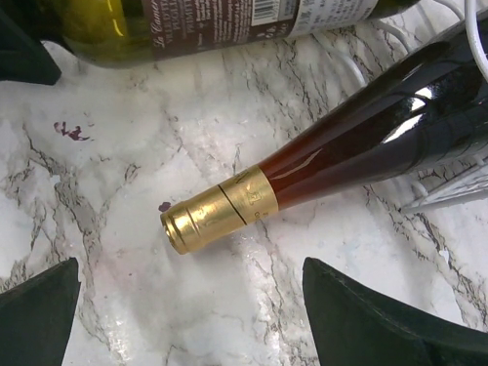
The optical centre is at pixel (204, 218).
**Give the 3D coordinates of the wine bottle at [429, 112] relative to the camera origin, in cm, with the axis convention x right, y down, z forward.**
(11.8, -5.5, 19.8)

